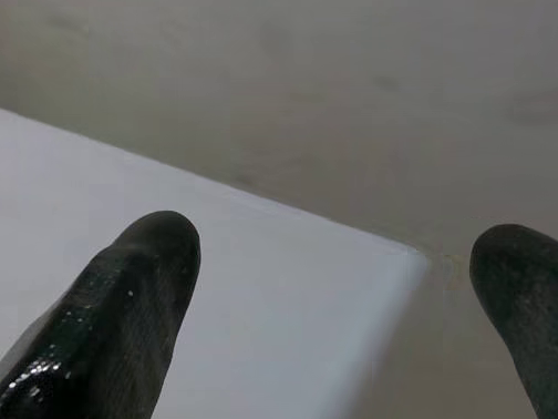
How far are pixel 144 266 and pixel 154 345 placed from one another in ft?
0.047

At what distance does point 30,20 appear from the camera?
0.878 metres

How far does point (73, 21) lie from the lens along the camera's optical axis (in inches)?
33.03

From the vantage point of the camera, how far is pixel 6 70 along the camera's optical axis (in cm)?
94.8

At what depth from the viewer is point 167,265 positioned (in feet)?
0.273

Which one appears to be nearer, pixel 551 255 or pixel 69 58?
pixel 551 255

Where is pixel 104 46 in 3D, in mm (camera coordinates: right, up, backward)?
(-318, 299, -831)

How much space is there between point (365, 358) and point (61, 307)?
0.711ft

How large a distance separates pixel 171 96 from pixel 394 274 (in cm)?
62.4

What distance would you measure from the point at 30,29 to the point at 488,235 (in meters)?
1.012

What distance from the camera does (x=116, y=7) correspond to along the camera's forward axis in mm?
804

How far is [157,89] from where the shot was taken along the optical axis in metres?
0.821

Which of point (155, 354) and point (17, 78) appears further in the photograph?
point (17, 78)

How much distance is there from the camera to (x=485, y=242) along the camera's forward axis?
0.313 ft

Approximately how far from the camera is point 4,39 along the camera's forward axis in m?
0.923

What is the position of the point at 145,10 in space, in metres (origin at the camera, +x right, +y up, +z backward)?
(-0.233, 0.349, -0.793)

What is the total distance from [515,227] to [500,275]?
0.44 inches

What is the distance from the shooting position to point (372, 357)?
0.261m

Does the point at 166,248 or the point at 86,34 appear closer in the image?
the point at 166,248

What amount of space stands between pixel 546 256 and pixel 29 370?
82 mm

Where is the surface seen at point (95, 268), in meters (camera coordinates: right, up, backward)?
(-0.029, -0.009, -0.072)
